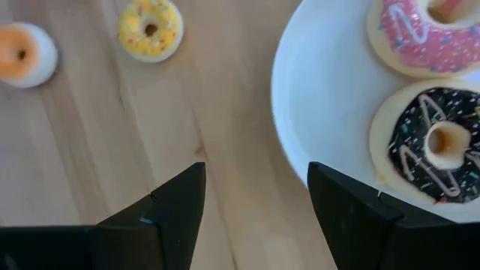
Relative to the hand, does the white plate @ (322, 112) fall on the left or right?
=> Right!
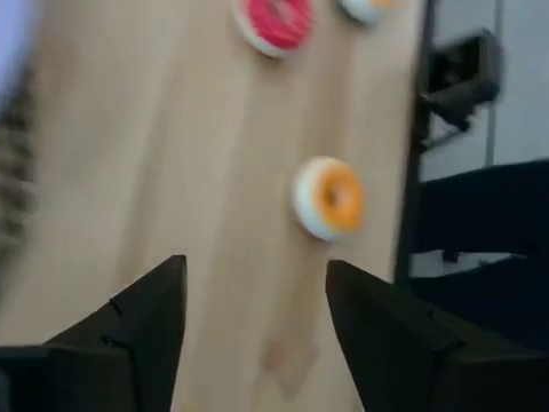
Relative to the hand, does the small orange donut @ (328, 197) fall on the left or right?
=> Right!
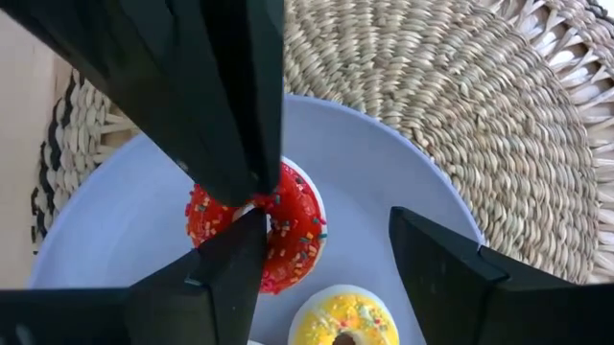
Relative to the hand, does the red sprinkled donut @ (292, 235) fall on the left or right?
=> Left!
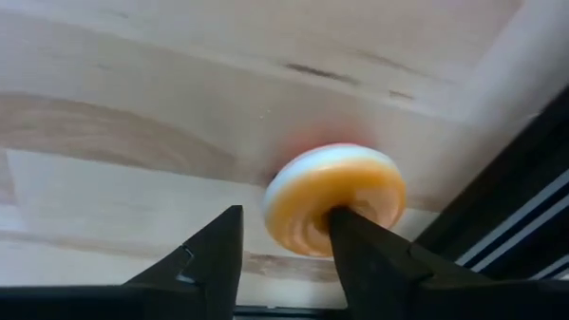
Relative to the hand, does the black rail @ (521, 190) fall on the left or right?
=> Right!
